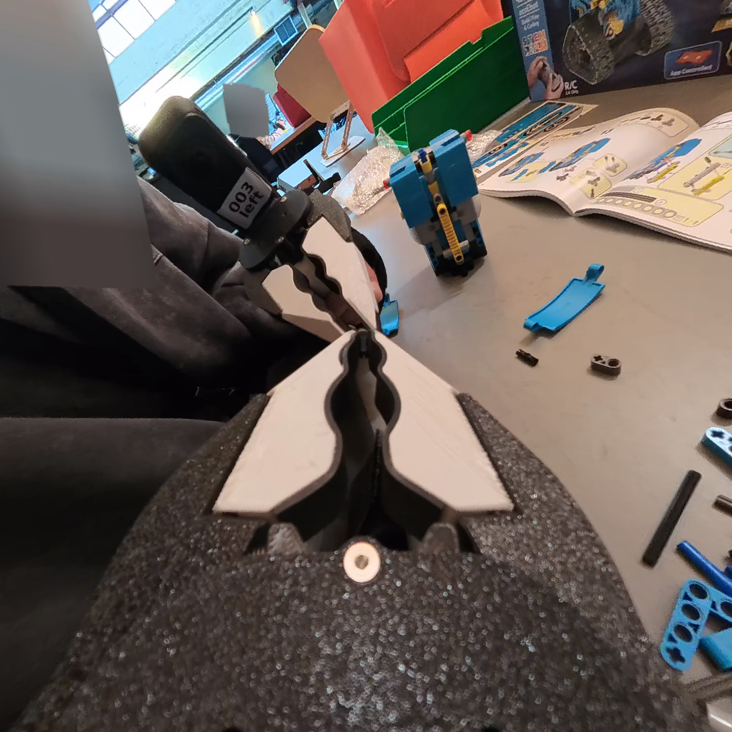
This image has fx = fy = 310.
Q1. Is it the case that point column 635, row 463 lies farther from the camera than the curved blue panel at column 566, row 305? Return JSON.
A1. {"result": false}

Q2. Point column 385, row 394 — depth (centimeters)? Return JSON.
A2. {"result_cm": 10.1}

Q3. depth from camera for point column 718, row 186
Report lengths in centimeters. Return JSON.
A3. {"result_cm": 22.2}

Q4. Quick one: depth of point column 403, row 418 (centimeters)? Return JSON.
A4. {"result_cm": 8.6}

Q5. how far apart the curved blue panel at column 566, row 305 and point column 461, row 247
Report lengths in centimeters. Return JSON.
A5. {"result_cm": 10.7}

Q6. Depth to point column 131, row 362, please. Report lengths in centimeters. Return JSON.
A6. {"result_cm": 23.2}

